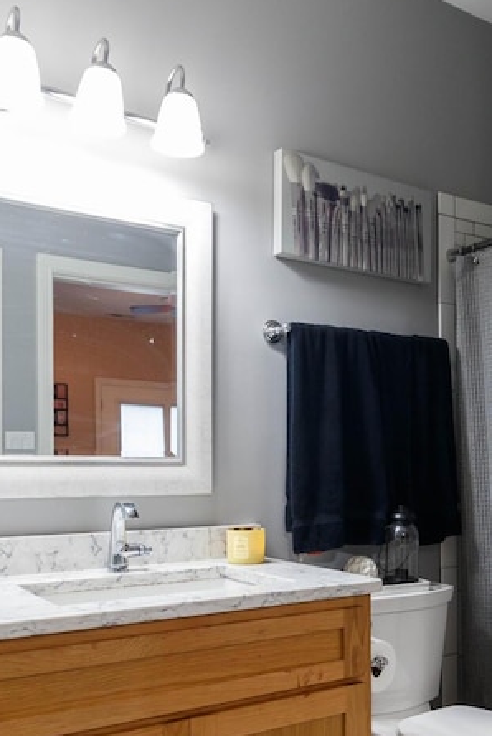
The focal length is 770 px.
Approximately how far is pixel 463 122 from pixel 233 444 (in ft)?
4.47

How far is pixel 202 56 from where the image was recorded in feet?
6.81

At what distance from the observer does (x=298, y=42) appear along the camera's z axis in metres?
2.24

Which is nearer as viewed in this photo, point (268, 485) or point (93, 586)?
point (93, 586)

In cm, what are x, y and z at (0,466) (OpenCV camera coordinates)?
(-53, 22, 169)

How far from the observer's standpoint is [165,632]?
132 centimetres

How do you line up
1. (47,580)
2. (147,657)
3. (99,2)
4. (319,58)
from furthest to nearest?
(319,58)
(99,2)
(47,580)
(147,657)

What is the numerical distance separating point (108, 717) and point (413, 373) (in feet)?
4.57

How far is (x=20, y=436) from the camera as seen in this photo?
1724mm

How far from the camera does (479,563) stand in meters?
2.30

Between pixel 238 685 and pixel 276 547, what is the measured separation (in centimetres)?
69

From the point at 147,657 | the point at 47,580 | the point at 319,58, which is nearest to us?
the point at 147,657

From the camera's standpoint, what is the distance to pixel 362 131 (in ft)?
7.67

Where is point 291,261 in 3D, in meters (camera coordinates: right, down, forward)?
(0.13, -0.29, 2.17)

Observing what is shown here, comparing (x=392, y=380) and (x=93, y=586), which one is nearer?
(x=93, y=586)

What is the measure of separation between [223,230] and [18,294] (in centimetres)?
57

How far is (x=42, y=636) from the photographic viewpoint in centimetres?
120

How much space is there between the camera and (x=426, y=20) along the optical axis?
98.8 inches

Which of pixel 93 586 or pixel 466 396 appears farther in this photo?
pixel 466 396

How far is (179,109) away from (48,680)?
1312mm

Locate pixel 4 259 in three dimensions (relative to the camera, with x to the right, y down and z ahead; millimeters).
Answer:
(-536, -235, 1762)

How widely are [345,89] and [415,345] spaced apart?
0.78m

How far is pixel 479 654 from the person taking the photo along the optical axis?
228 cm
